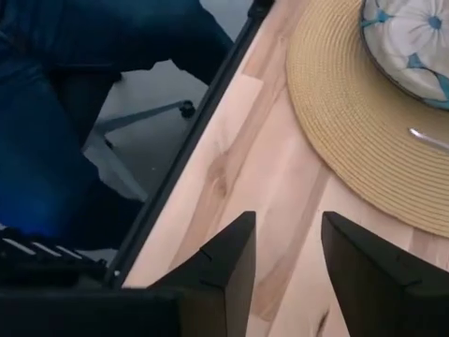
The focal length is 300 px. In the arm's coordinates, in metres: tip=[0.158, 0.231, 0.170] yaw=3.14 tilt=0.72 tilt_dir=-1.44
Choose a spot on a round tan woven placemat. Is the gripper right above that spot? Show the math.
Round tan woven placemat: pixel (448, 196)
Where the gripper would land: (295, 260)
Error right in the picture ≈ 0.146 m
Error up in the picture ≈ 0.057 m
Picture right, in the arm's axes = (cos(yaw), sin(yaw)) = (cos(3.14), sin(3.14)) = (-1.000, 0.002)
Picture up, in the arm's axes = (-sin(yaw), cos(yaw)) = (-0.002, -1.000)
Move = error right × picture right + error up × picture up = 0.146 × (-1.000, 0.002) + 0.057 × (-0.002, -1.000) = (-0.146, -0.057) m
Target = tip + move = (0.158, 0.231) + (-0.146, -0.057) = (0.012, 0.174) m
Distance to move = √((-0.146)² + (-0.057)²) = 0.157 m
Lined up (within 0.02 m)? 0.157 ≥ 0.02, so no
